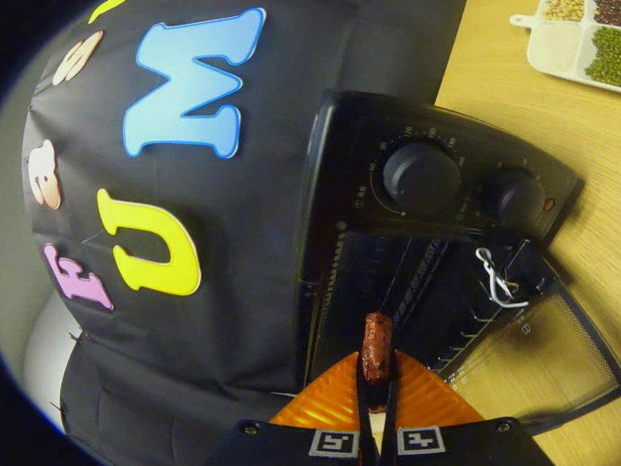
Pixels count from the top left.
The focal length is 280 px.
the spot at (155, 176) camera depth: 0.51m.
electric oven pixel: (421, 210)
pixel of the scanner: Scanner not found.
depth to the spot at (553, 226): 0.15m.
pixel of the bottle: No bottle visible.
